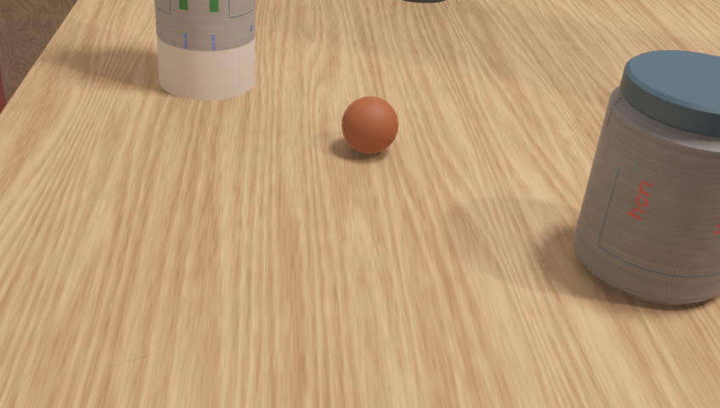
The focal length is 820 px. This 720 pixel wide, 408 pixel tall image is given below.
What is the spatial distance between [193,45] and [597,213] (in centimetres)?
32.2

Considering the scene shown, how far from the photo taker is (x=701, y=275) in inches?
17.21

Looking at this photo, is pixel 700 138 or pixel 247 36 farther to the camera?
pixel 247 36

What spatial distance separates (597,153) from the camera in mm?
454

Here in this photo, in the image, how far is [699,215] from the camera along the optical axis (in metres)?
0.416

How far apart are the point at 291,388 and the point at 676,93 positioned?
235mm

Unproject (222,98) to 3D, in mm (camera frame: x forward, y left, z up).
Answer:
(633, 107, 82)

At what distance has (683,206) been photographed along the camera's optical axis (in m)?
0.415

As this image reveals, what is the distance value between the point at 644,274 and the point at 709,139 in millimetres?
83

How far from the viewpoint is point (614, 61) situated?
770 millimetres

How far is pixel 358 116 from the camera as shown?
0.553m

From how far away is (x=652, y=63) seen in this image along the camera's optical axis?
43.7 centimetres

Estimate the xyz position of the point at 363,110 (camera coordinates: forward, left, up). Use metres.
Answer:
(0.553, -0.003, 0.063)

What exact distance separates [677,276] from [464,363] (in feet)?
0.424

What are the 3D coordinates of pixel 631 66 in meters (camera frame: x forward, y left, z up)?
(0.430, -0.143, 0.072)

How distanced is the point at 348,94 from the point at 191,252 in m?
0.245

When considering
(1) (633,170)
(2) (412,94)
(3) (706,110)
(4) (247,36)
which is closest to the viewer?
(3) (706,110)

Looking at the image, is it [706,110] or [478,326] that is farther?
[478,326]

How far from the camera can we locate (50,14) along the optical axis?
2128 mm

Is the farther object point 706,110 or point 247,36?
point 247,36

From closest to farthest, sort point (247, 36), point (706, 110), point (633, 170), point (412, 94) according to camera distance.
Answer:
point (706, 110)
point (633, 170)
point (247, 36)
point (412, 94)

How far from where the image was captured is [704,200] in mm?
411

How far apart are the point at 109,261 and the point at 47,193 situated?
0.279 feet
